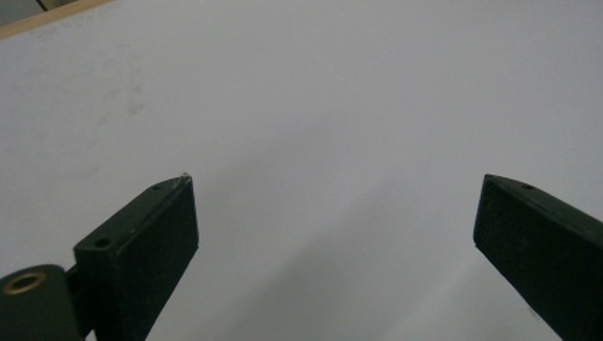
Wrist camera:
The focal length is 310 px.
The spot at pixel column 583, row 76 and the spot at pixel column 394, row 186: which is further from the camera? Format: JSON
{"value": "spot at pixel column 583, row 76"}

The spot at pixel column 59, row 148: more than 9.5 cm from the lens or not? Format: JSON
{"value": true}

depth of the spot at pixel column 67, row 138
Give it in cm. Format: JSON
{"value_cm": 21}

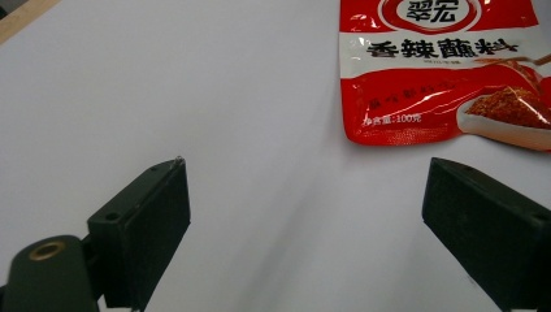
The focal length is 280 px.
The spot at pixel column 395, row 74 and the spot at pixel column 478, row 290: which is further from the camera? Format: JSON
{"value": "spot at pixel column 395, row 74"}

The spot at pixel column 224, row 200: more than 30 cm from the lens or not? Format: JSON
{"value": false}

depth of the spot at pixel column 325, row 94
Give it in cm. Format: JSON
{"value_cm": 23}

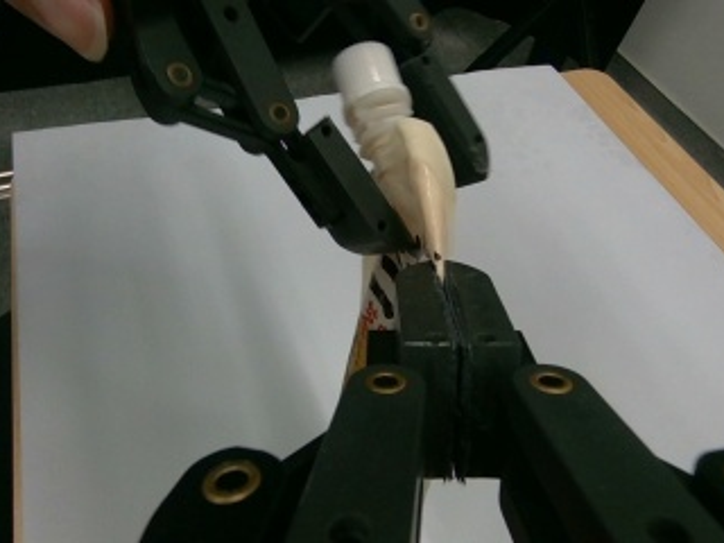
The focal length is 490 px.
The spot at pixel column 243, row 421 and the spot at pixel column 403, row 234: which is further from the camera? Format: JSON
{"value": "spot at pixel column 243, row 421"}

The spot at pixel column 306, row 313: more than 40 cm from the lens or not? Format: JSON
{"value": false}

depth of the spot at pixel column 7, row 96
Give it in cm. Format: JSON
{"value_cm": 132}

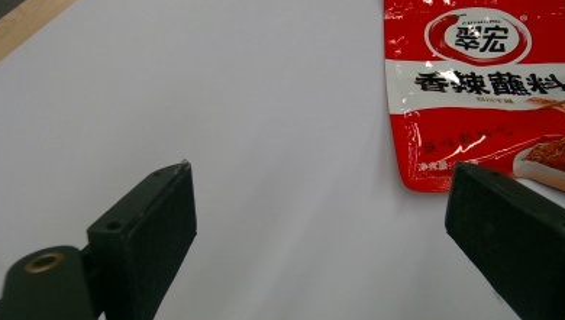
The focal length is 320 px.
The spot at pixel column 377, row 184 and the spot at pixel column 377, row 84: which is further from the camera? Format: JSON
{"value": "spot at pixel column 377, row 84"}

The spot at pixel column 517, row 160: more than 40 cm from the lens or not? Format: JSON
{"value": false}

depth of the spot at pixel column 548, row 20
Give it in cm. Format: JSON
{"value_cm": 26}

